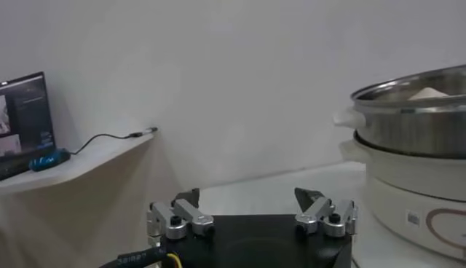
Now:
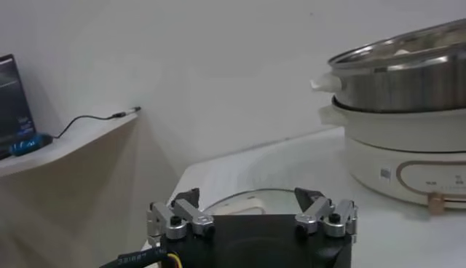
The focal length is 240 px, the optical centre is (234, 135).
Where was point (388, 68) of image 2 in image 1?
[416, 110]
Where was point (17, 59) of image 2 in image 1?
[46, 76]
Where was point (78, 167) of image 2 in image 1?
[91, 183]
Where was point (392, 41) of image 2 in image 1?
[418, 77]
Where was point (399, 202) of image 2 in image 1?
[429, 252]
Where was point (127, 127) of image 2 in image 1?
[142, 147]
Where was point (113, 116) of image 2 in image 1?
[131, 136]
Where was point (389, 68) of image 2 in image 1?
[417, 110]
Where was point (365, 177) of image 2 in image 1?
[389, 220]
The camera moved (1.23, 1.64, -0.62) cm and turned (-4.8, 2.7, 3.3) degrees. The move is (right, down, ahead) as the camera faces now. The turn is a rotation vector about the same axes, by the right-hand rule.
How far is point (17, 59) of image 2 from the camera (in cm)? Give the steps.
In image 1: (46, 76)
Lens distortion: small
Corrected for the turn = (46, 76) rotated by (4.8, -2.7, -3.3) degrees = (18, 63)
Parallax in y = 63 − 59 = 4 px, too small to triangulate
Depth by eye ≈ 70.6 cm
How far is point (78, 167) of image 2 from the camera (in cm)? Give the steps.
In image 1: (91, 183)
Lens distortion: small
Corrected for the turn = (91, 183) rotated by (4.8, -2.7, -3.3) degrees = (80, 172)
Parallax in y = 172 − 167 = 5 px, too small to triangulate
Depth by eye ≈ 80.7 cm
